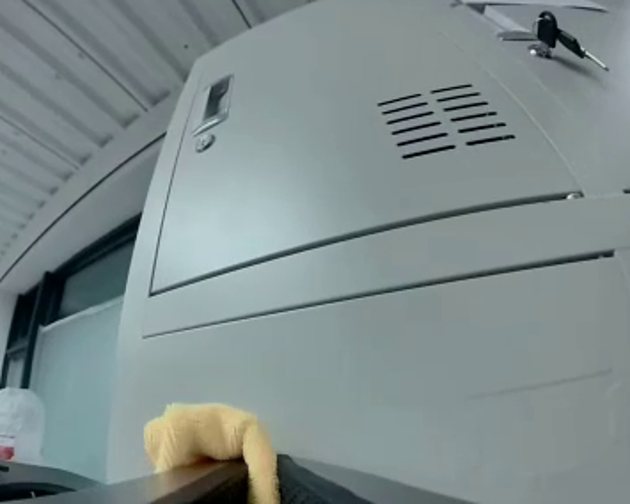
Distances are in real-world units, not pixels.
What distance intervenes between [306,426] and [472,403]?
68 mm

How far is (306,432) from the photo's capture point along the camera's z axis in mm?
96

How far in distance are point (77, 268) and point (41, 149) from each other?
45.00 inches

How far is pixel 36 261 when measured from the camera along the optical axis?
183.7 cm

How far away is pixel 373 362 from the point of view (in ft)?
0.343

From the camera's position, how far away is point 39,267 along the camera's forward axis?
1898 mm

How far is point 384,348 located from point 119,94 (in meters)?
1.932

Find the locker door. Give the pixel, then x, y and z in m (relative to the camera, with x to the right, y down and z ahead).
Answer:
[490, 398], at (0.069, 0.050, 0.086)

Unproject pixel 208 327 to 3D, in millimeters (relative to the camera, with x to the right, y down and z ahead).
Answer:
(-59, 41, 136)

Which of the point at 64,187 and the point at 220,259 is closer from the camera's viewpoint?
the point at 220,259

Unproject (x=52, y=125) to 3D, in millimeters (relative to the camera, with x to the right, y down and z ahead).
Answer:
(-1605, -961, 1242)

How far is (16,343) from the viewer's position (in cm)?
168.5

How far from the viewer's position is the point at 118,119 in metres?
1.411

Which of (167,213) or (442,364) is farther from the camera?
(167,213)

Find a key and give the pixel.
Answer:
(551, 34)

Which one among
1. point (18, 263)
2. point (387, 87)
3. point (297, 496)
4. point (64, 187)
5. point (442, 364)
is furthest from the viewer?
point (18, 263)

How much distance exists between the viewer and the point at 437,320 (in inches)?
4.19

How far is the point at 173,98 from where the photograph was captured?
1408mm

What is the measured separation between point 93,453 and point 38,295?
6.290 feet
